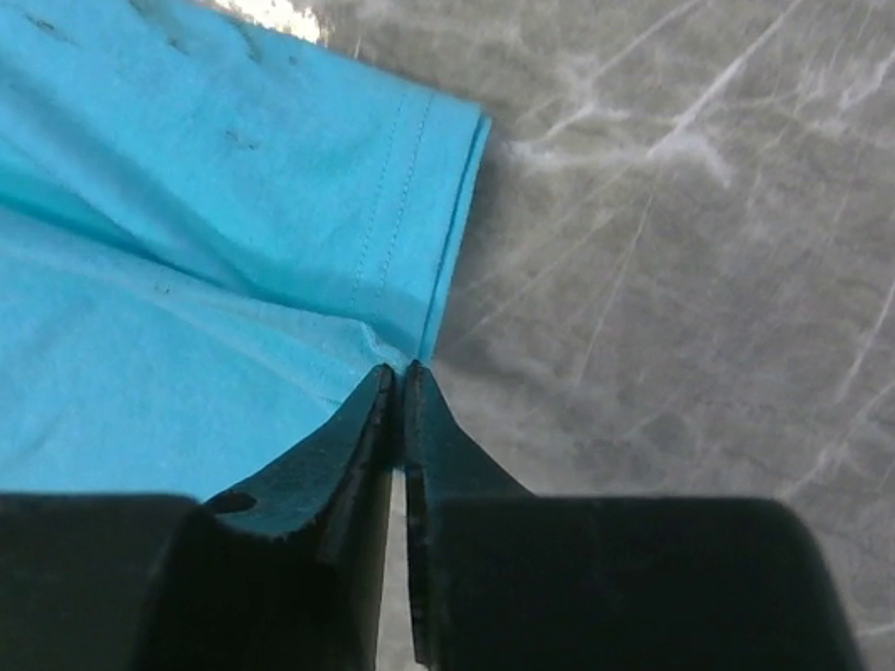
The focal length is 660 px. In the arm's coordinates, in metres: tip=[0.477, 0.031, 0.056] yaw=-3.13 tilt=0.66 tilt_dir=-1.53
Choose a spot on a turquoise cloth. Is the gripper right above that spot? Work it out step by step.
Turquoise cloth: pixel (162, 219)
Going straight down, the gripper lands at: (408, 341)
Error right in the image ≈ -0.067 m
Error up in the image ≈ 0.033 m
Image right, in the arm's axes = (cos(yaw), sin(yaw)) = (cos(-3.13), sin(-3.13)) = (-1.000, -0.012)
Image up, in the arm's axes = (-sin(yaw), cos(yaw)) = (0.012, -1.000)
Move = error right × image right + error up × image up = -0.067 × (-1.000, -0.012) + 0.033 × (0.012, -1.000) = (0.067, -0.032) m
New position = tip + move = (0.477, 0.031) + (0.067, -0.032) = (0.544, -0.001) m
Distance to move = √(0.067² + (-0.032)²) = 0.074 m
Lined up (within 0.02 m)? 0.074 ≥ 0.02, so no
